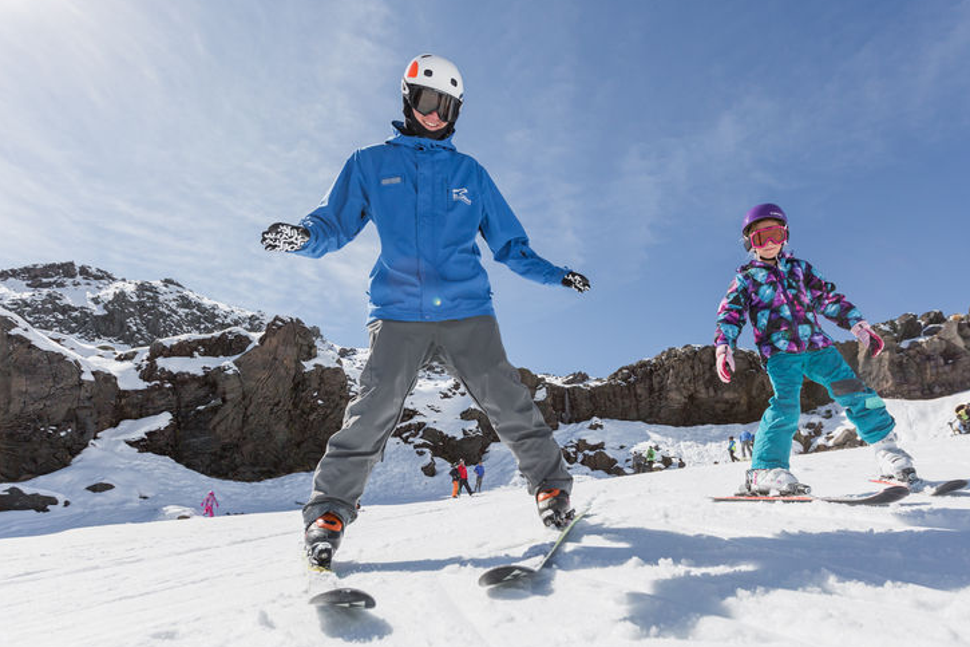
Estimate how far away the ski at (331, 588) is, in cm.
132.4
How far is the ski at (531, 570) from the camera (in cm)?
149.5
